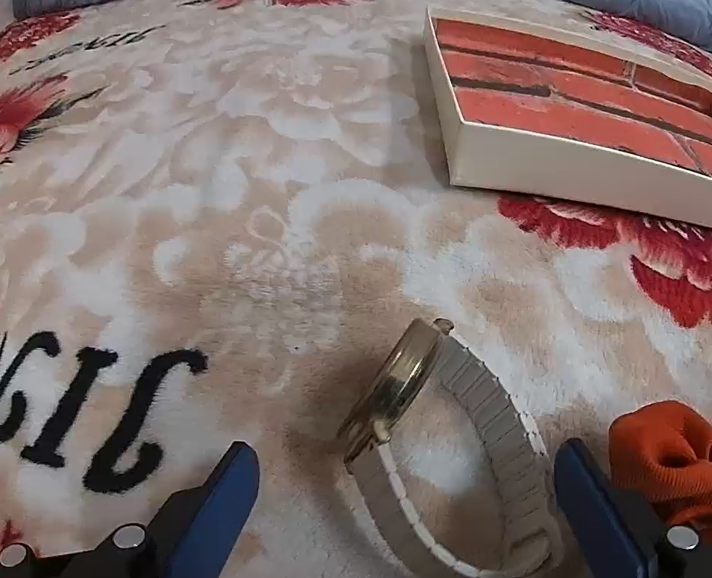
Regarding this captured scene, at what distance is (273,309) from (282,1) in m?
0.48

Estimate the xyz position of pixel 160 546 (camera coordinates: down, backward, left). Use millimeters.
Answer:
(45, -66, 37)

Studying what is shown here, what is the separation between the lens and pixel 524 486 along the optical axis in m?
0.11

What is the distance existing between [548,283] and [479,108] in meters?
0.15

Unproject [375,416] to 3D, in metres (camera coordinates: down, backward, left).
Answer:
(0.030, -0.104, -0.005)

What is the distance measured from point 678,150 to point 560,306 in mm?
221

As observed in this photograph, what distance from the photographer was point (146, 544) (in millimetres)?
65

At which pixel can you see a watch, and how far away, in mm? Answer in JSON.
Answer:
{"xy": [495, 442], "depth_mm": 125}

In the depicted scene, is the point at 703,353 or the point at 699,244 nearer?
the point at 703,353

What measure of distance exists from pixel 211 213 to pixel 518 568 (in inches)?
7.15

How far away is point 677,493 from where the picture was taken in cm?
8.1

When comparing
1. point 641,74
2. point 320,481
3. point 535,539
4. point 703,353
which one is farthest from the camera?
point 641,74

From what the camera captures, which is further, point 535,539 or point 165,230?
point 165,230

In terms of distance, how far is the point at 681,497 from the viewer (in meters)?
0.08

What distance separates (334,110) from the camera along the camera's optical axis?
260 mm

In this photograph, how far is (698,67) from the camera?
45.7 centimetres

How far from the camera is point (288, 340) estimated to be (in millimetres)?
153

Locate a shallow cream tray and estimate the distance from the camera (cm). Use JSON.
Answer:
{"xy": [623, 188], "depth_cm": 19.6}

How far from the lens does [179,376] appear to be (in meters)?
0.14
